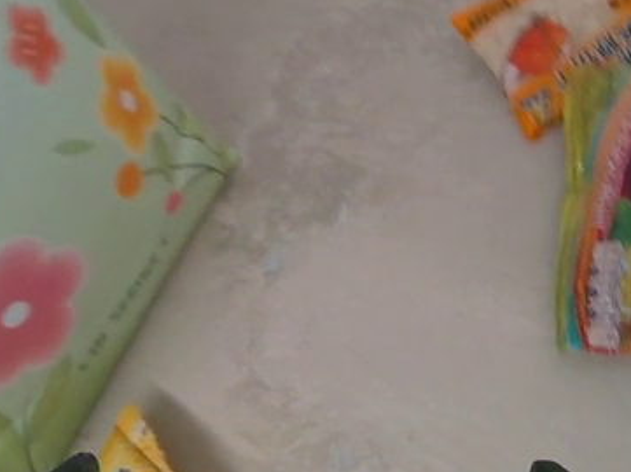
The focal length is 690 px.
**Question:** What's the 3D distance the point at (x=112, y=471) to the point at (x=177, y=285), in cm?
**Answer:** The point at (x=177, y=285) lies at a distance from the point at (x=112, y=471) of about 10.1 centimetres.

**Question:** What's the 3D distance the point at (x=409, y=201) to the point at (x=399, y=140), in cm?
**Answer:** The point at (x=399, y=140) lies at a distance from the point at (x=409, y=201) of about 3.6 centimetres.

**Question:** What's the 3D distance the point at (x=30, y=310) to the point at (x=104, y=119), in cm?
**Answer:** The point at (x=104, y=119) lies at a distance from the point at (x=30, y=310) of about 8.5 centimetres.

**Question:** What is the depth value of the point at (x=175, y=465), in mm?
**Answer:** The point at (x=175, y=465) has a depth from the camera of 327 millimetres.

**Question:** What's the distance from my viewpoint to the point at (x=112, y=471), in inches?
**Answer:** Along the camera's viewing axis, the point at (x=112, y=471) is 12.4 inches out.

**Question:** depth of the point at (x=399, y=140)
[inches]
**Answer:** The range from the camera to the point at (x=399, y=140) is 14.0 inches.

